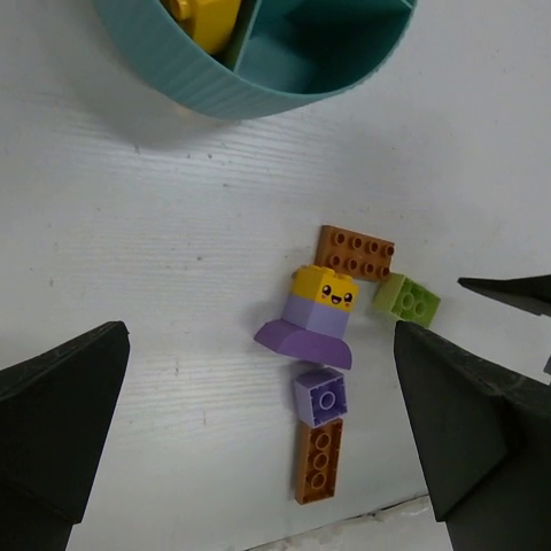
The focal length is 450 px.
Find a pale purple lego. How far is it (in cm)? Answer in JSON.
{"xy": [319, 389], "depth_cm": 32.2}
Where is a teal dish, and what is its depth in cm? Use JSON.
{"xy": [296, 52], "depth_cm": 26.2}
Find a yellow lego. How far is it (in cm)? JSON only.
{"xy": [316, 284], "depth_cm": 29.4}
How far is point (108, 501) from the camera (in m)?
0.28
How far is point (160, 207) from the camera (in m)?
0.27
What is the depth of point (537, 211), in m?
0.45
